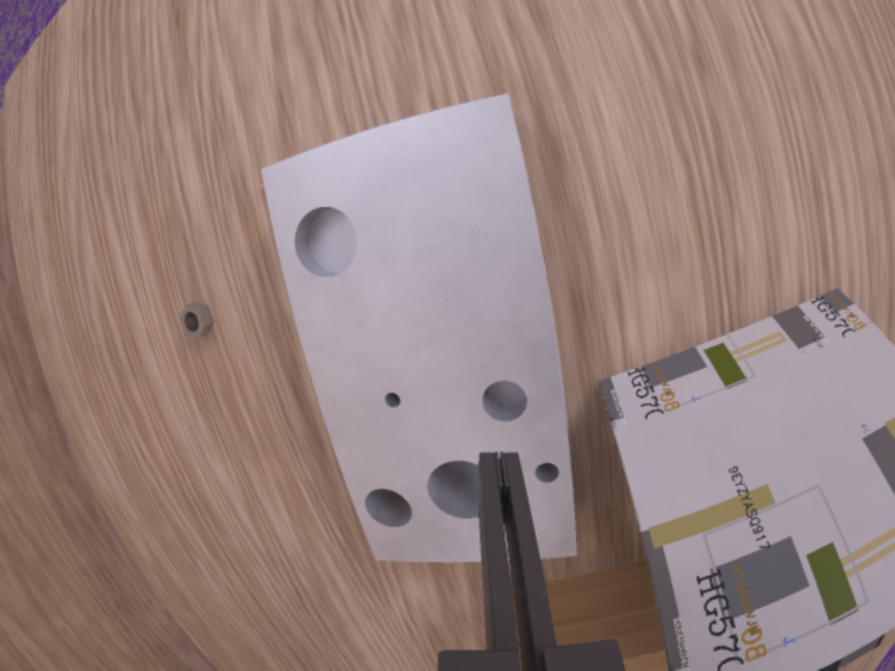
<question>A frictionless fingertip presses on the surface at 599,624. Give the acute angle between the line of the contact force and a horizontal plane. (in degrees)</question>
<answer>0</answer>
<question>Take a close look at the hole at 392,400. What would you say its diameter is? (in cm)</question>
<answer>0.7</answer>
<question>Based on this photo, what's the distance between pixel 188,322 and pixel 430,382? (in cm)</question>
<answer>16.5</answer>
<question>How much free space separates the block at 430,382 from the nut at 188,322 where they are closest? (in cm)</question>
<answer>8.4</answer>
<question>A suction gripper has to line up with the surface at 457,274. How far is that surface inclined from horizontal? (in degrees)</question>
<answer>0</answer>
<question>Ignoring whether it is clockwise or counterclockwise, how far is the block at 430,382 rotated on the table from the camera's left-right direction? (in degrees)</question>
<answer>78</answer>
